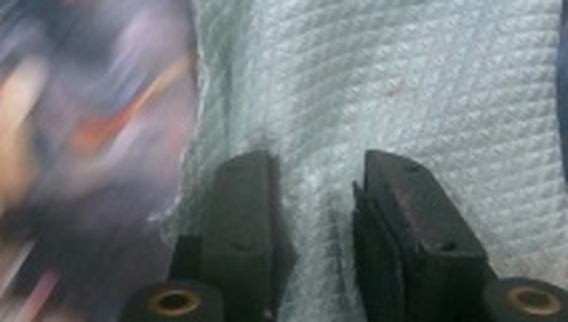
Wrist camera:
d(the point at column 521, row 269, the pale wipe cloth @ column 382, row 24):
4.3 cm.
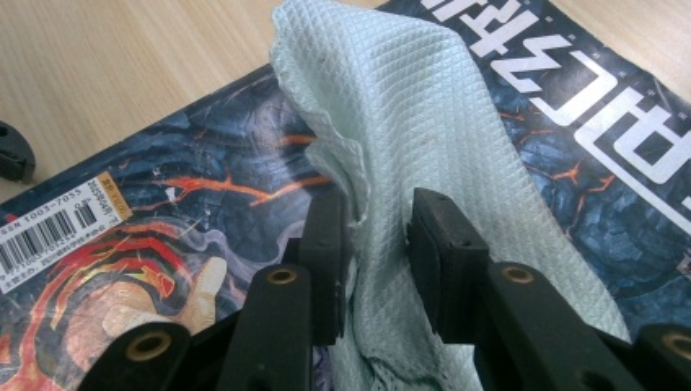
d(the point at column 522, row 140, the pale green cloth @ column 424, row 139):
5.6 cm.
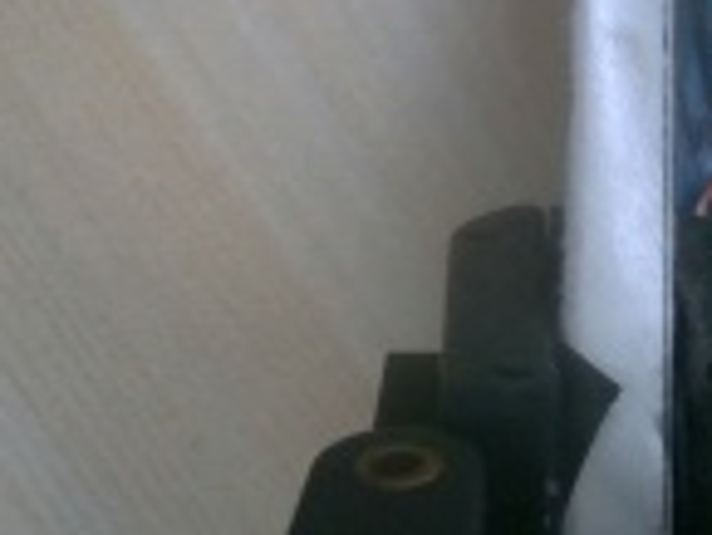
d(the point at column 130, row 508, the point at column 405, row 198):
6.4 cm.
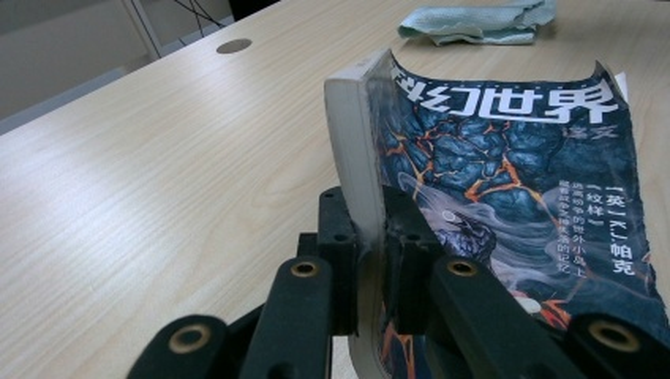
d(the book @ column 506, row 158, the point at column 542, row 187):
3.0 cm.
